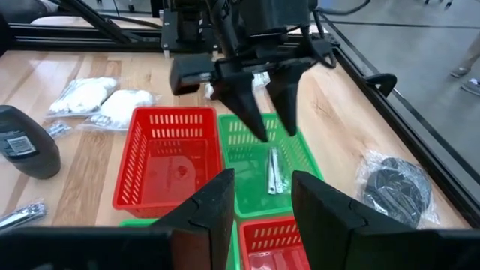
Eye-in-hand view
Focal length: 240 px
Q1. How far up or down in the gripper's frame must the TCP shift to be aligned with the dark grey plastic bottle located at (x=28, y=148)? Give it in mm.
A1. down: 50mm

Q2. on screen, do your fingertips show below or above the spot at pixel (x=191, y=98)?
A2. below

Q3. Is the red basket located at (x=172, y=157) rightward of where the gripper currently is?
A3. no

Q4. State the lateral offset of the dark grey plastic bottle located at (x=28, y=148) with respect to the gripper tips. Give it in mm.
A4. left: 245mm

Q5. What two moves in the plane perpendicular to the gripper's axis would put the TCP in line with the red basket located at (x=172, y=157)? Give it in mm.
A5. left: 110mm, down: 97mm

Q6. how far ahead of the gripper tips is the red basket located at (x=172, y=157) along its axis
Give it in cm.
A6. 22.5cm

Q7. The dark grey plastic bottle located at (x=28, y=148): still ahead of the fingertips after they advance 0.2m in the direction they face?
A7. no

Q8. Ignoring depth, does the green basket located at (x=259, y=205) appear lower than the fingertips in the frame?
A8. yes

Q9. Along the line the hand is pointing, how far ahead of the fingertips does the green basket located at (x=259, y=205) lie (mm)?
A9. 170mm

